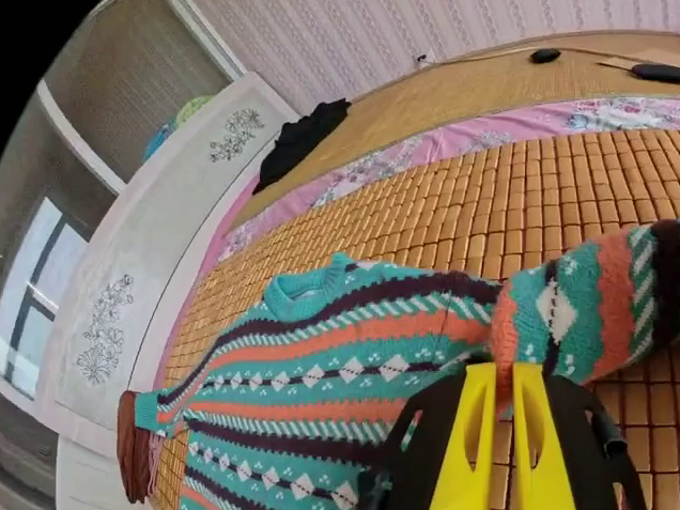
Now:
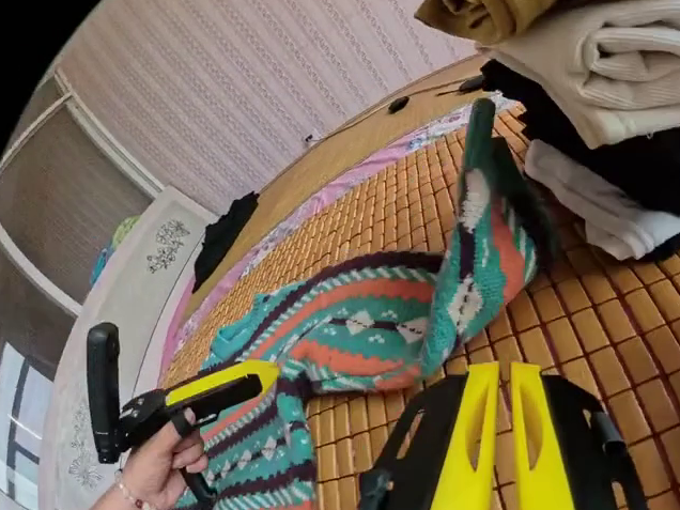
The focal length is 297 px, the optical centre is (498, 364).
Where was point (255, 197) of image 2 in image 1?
[345, 105]
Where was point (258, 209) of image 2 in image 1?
[347, 121]
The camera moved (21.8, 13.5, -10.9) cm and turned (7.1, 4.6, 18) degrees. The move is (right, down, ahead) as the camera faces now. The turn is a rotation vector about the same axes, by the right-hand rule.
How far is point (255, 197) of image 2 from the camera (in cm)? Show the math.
Same point in image 1: (345, 105)
Lens distortion: too large to triangulate
Depth ~ 134.9 cm
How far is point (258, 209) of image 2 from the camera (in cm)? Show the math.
Same point in image 1: (347, 121)
Lens distortion: too large to triangulate
Depth ~ 124.5 cm
